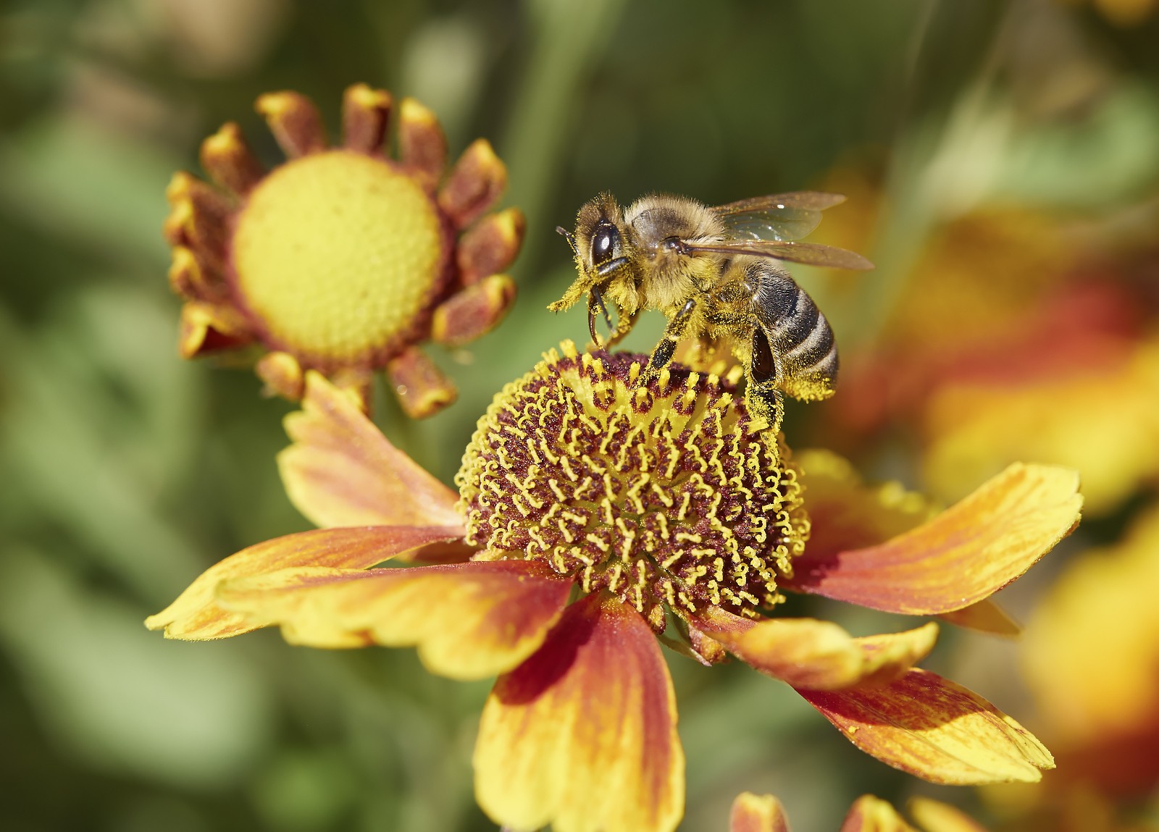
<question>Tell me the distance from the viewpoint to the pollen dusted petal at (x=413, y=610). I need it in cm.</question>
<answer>8.0</answer>
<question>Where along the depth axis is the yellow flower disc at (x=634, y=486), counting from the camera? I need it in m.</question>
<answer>0.091</answer>
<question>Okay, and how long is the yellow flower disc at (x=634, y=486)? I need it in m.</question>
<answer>0.016</answer>
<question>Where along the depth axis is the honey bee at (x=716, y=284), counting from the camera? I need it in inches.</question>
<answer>3.9</answer>
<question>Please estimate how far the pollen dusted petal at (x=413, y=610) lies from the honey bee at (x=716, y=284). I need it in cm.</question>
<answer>2.8</answer>
